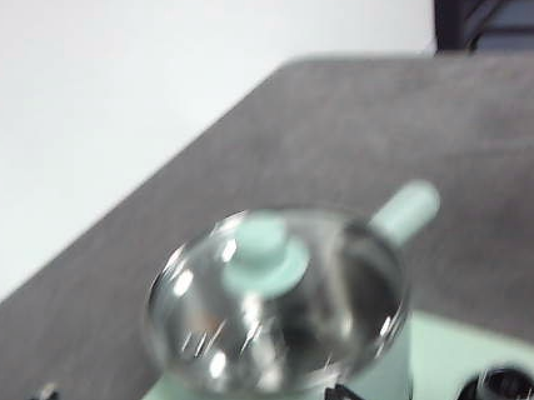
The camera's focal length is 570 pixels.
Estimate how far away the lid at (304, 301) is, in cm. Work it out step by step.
Physical size: about 15.3 cm
Endpoints: (147, 308), (405, 297)
Size in the image = sqrt((405 - 147)^2 + (308 - 297)^2) = 258 px
Distance = focal length * physical size / size in the image = 570 * 15.3 / 258 = 33.8 cm
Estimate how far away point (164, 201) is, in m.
0.750
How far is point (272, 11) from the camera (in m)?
0.949
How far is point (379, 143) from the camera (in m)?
0.718
